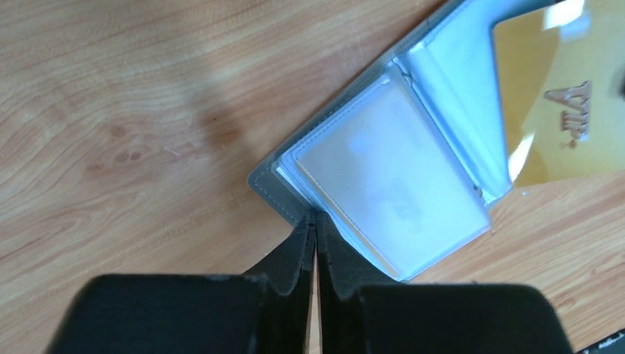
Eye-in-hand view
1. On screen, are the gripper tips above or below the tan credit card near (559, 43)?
below
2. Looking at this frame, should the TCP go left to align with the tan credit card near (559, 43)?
no
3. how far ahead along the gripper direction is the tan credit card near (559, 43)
4.3 cm
